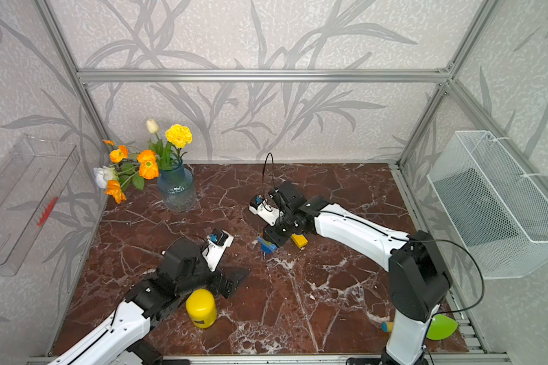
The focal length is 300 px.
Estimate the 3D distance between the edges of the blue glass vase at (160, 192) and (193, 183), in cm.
11.1
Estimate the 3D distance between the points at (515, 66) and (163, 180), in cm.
102.5
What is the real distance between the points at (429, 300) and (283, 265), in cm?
49.7
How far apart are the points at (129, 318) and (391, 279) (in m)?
0.456
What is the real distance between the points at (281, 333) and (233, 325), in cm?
13.4
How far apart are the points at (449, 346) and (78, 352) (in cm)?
88.7
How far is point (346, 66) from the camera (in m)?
0.969
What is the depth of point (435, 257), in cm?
50.4
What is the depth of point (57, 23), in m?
0.844
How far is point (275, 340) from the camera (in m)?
0.811
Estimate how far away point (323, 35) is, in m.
0.892
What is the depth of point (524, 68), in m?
0.735
